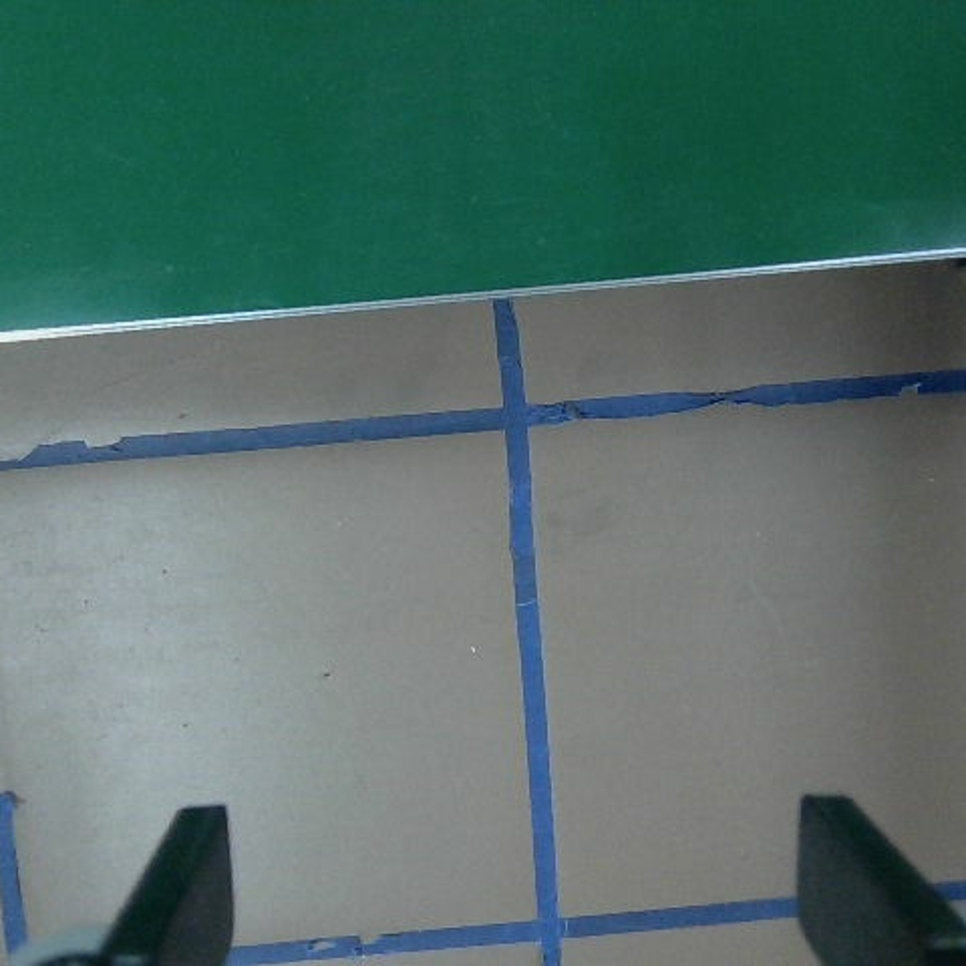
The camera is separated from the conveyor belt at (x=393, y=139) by 34.0 cm.
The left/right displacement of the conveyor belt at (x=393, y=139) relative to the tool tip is 2.9 cm left.
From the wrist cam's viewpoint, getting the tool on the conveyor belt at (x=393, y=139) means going up.
